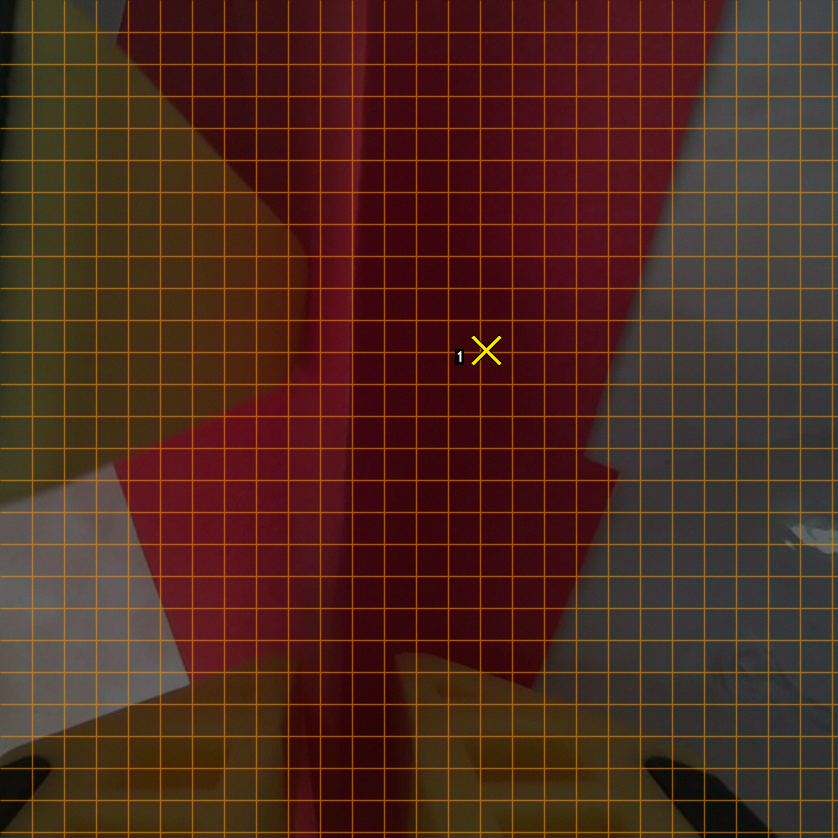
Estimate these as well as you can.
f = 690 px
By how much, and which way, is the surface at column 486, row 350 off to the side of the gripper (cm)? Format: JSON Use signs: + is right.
{"right_cm": 1.8}
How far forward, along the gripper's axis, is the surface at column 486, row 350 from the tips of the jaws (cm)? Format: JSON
{"estimate_cm": 1.9}
